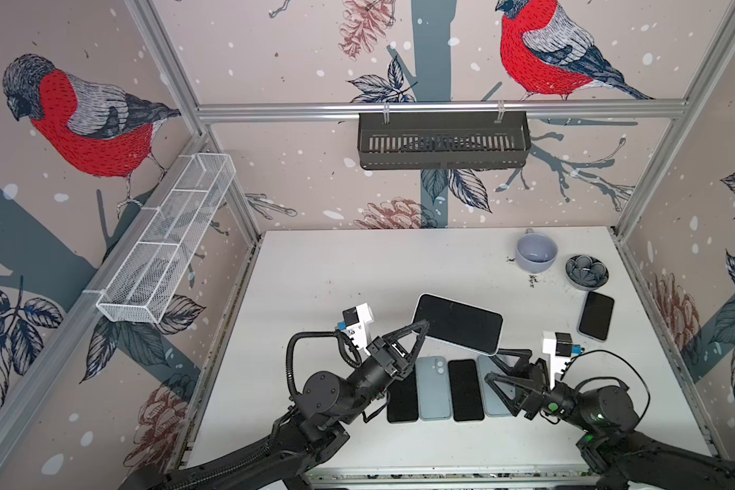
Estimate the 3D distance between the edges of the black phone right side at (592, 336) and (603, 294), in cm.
14.0
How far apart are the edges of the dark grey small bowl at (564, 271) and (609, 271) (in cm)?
11.7
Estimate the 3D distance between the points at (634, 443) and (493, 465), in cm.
31.2
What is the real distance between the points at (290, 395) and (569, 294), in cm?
82.4
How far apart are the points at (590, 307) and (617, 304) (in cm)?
9.1
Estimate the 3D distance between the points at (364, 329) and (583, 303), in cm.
68.5
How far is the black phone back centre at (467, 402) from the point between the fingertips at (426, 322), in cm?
32.7
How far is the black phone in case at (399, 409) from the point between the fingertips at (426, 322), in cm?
31.7
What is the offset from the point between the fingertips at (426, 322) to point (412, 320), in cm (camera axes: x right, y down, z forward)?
-2.4, -0.4, 0.0
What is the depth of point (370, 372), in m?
0.619
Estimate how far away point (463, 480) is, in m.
0.805
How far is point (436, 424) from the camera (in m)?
0.856
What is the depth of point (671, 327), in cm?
105.0
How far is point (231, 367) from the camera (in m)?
0.961
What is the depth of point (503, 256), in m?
1.190
